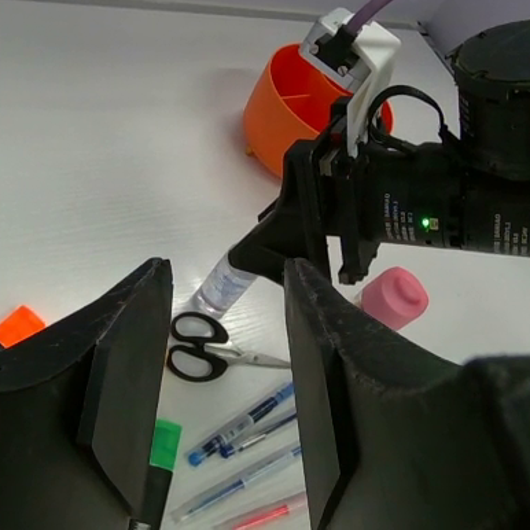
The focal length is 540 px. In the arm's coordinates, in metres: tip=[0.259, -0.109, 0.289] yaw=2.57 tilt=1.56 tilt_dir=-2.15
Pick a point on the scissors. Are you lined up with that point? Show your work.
Scissors: pixel (205, 354)
Going straight down, the gripper lands at: (75, 477)
Offset right in the picture ≈ 0.085 m
Offset up in the picture ≈ 0.099 m
Picture right, in the arm's axes = (cos(yaw), sin(yaw)) = (cos(2.57), sin(2.57)) = (-0.841, 0.541)
Picture up, in the arm's axes = (-sin(yaw), cos(yaw)) = (-0.541, -0.841)
Move = offset right × picture right + offset up × picture up = 0.085 × (-0.841, 0.541) + 0.099 × (-0.541, -0.841) = (-0.125, -0.037) m
New position = tip + move = (0.259, -0.109) + (-0.125, -0.037) = (0.134, -0.146) m
Distance to move = √((-0.125)² + (-0.037)²) = 0.130 m
Lined up (within 0.02 m)? 0.130 ≥ 0.02, so no
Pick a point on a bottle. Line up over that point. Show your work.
Bottle: pixel (225, 283)
Going straight down, the gripper lands at: (75, 477)
Offset right in the picture ≈ 0.084 m
Offset up in the picture ≈ 0.139 m
Picture right, in the arm's axes = (cos(yaw), sin(yaw)) = (cos(2.57), sin(2.57)) = (-0.841, 0.541)
Picture up, in the arm's axes = (-sin(yaw), cos(yaw)) = (-0.541, -0.841)
Move = offset right × picture right + offset up × picture up = 0.084 × (-0.841, 0.541) + 0.139 × (-0.541, -0.841) = (-0.146, -0.071) m
New position = tip + move = (0.259, -0.109) + (-0.146, -0.071) = (0.113, -0.180) m
Distance to move = √((-0.146)² + (-0.071)²) = 0.162 m
Lined up already (within 0.02 m)? 0.162 ≥ 0.02, so no
